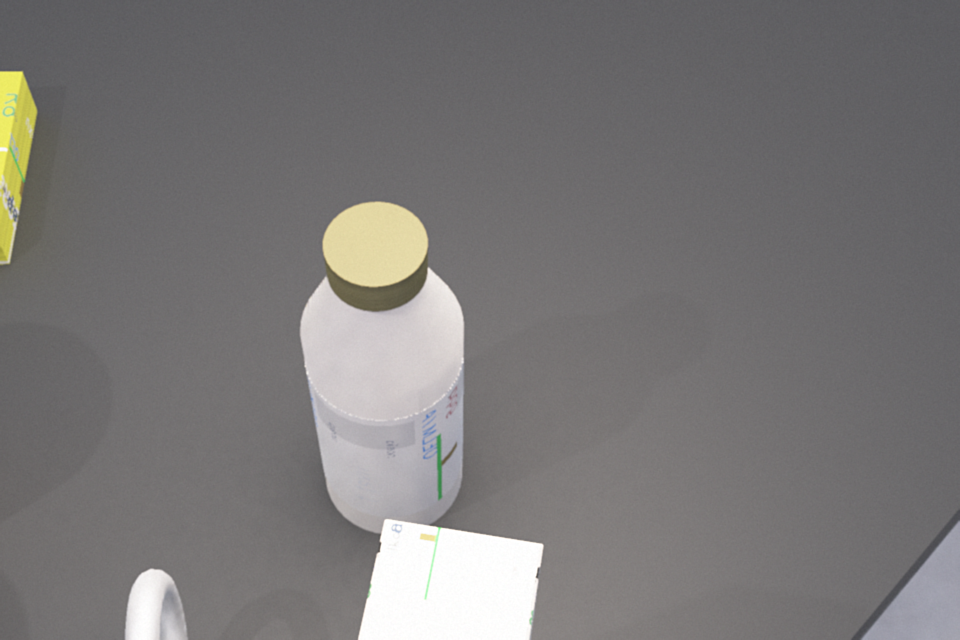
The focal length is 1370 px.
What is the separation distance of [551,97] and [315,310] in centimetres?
23.8

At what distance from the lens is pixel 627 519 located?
50.5 cm

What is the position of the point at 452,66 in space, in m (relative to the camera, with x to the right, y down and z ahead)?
(-0.013, -0.116, 0.627)

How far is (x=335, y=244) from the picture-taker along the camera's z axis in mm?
392

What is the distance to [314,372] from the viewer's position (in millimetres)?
423

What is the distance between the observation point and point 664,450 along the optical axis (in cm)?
52.1

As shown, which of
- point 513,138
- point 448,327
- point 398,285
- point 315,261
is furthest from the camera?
point 513,138

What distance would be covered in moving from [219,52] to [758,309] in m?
0.27

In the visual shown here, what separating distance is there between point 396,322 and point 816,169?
26.8 centimetres

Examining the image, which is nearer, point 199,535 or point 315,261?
point 199,535

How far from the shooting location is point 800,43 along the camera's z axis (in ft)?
2.10

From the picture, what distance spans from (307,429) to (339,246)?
5.82 inches

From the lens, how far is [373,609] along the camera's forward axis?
32.3 centimetres

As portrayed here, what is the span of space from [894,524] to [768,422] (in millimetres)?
60

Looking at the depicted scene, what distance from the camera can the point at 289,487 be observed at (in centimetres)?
51.0

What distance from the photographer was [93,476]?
0.51m

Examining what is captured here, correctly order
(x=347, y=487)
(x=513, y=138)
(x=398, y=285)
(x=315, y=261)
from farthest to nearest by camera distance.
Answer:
(x=513, y=138) > (x=315, y=261) > (x=347, y=487) > (x=398, y=285)

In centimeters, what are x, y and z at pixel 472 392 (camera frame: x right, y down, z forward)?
(-0.3, 2.8, 53.3)

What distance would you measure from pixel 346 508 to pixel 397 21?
25.5 cm

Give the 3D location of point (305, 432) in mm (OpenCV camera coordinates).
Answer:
(-67, 43, 522)

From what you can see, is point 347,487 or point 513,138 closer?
point 347,487

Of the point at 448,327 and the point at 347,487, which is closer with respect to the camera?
the point at 448,327

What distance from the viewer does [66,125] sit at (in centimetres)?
60.4
